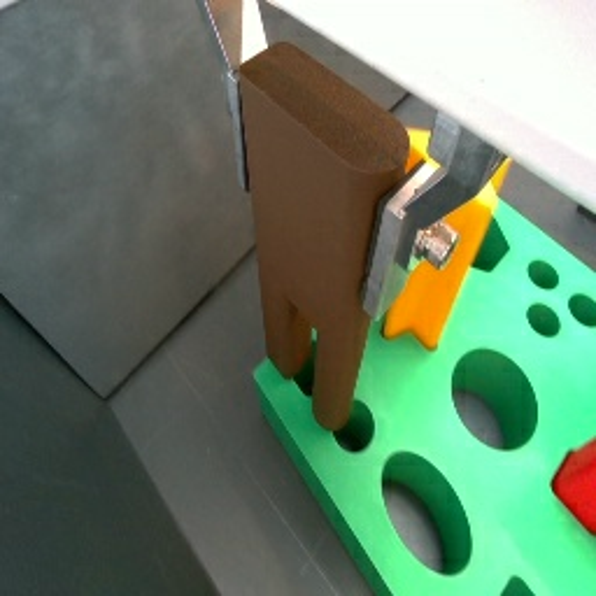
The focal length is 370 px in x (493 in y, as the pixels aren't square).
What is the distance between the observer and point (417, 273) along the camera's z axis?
216 mm

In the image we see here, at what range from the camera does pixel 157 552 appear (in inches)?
8.32

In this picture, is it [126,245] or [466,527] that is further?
[126,245]

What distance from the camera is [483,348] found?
245 millimetres

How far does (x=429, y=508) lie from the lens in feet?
0.795

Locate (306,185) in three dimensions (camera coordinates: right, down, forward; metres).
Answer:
(0.005, -0.031, 0.132)

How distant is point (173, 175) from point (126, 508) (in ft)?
0.649

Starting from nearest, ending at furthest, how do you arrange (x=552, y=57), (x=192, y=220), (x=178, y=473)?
(x=552, y=57) < (x=178, y=473) < (x=192, y=220)

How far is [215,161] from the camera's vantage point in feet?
1.079

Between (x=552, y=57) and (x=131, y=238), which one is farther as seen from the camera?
(x=131, y=238)

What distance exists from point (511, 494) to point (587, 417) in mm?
66

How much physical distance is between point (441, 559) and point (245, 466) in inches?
5.49

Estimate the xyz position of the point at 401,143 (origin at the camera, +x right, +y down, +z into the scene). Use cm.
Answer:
(3.5, -3.8, 11.6)

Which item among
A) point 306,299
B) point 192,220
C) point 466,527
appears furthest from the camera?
point 192,220

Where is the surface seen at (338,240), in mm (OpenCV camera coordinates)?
(17, -16, 131)

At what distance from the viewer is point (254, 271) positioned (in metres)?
0.346

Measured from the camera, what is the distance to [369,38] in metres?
0.076

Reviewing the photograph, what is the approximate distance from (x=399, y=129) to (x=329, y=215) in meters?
0.031

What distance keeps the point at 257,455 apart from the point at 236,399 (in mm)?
39

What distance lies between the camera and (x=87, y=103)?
276mm

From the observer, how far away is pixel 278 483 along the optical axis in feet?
0.857

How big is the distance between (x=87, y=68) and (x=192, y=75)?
81mm
